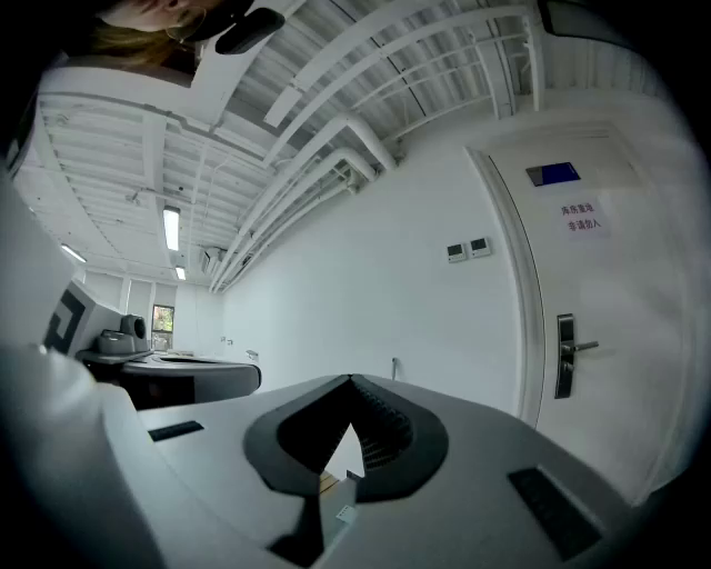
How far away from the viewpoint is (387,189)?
113.5cm

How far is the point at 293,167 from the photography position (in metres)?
1.070

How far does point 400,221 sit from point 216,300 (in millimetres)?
5389

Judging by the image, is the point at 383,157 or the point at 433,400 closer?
the point at 433,400

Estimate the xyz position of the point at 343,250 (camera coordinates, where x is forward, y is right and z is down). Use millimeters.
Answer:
(1305, -86, -287)

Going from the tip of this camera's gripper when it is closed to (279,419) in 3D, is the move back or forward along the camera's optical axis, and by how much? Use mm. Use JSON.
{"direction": "back", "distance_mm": 58}

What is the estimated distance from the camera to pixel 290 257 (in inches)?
73.18

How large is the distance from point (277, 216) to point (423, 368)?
186.3 centimetres

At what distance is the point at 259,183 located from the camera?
1.480 metres

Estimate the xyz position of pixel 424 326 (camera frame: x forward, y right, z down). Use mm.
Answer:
(827, 366, 206)

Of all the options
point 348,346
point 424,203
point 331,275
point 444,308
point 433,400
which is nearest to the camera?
point 433,400

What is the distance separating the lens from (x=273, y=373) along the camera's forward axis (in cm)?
172.5

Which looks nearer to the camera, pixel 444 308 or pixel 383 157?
pixel 444 308

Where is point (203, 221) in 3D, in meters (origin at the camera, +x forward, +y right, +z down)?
(1.863, -2.194, -0.949)

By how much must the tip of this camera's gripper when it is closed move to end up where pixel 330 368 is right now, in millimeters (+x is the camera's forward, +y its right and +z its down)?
(1083, -176, 564)

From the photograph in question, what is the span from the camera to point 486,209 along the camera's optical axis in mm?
699

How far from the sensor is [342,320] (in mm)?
1191

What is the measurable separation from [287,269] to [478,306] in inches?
71.49

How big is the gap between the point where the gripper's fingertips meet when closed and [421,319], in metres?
0.831

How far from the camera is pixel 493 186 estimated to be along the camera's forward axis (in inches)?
25.89

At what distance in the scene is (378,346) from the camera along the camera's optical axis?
0.977 m

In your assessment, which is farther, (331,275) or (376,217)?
(331,275)

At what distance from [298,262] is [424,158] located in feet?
4.847

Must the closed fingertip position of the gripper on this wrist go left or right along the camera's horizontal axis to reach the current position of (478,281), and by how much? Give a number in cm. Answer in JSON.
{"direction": "right", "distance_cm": 59.7}

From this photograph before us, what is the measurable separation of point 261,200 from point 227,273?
2.423m

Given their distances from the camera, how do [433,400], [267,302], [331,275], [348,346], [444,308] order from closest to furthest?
[433,400] < [444,308] < [348,346] < [331,275] < [267,302]

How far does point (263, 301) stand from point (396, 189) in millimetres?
2104
